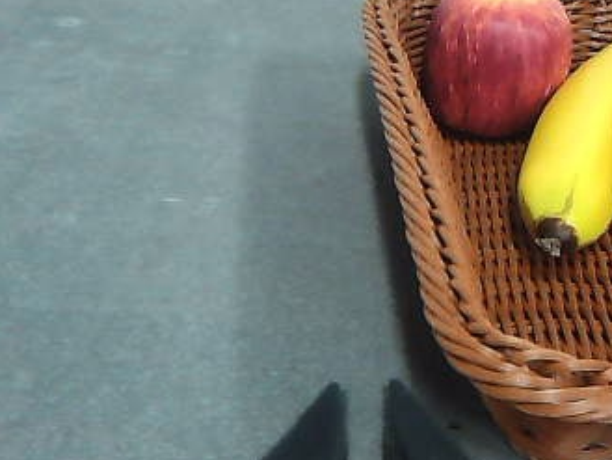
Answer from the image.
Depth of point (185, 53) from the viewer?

0.489 meters

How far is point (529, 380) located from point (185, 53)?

0.341 meters

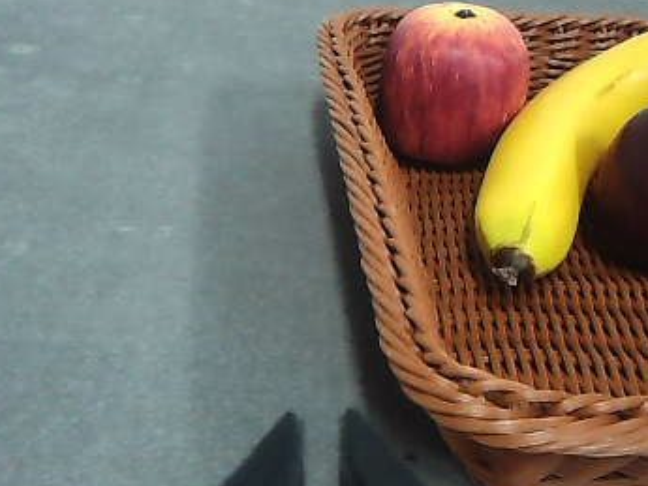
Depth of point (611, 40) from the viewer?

0.446 meters

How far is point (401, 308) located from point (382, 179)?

0.072 meters

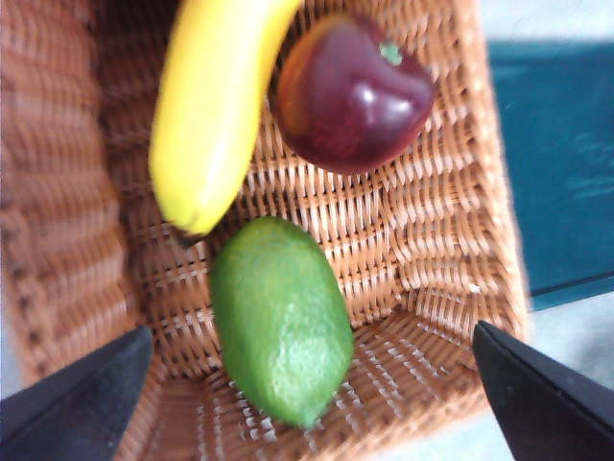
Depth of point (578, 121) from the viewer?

0.288 meters

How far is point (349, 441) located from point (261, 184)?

0.123 meters

